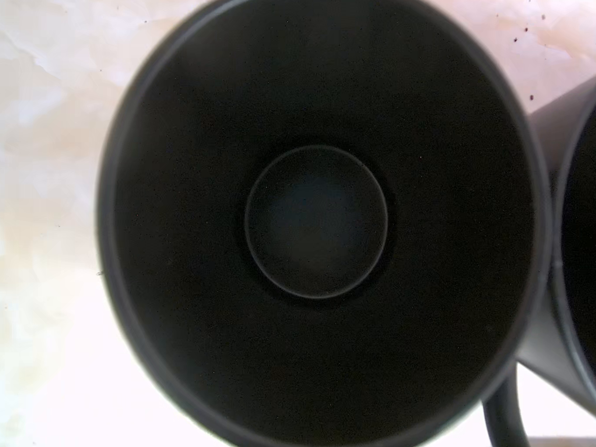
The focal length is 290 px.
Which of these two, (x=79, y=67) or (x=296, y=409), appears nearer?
(x=296, y=409)

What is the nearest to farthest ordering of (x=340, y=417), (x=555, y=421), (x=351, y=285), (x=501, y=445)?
(x=340, y=417) → (x=501, y=445) → (x=351, y=285) → (x=555, y=421)

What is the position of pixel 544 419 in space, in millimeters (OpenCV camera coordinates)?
(138, 102, 159)

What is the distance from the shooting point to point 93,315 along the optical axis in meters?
0.142

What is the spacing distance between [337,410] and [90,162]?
145mm

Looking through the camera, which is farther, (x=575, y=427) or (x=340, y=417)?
(x=575, y=427)

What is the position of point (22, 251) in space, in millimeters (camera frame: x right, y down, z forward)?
(-123, 11, 140)

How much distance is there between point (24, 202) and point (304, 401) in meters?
0.150

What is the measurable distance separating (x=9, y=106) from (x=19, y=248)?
60mm

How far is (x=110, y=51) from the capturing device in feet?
0.468

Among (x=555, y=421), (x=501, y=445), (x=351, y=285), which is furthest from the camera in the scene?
(x=555, y=421)

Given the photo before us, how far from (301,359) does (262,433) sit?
0.106 ft

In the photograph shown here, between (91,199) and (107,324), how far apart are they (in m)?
0.055

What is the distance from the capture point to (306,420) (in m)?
0.063

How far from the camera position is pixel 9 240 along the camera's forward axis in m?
0.139

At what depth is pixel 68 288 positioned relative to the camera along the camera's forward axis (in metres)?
0.141

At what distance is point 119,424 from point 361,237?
137mm

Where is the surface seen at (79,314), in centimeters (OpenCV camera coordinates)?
(-9.9, 3.8, 14.2)

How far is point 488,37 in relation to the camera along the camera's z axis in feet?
0.520

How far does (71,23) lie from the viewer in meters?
0.141

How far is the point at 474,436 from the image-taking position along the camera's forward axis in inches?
6.09

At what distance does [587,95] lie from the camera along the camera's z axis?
5.8 cm
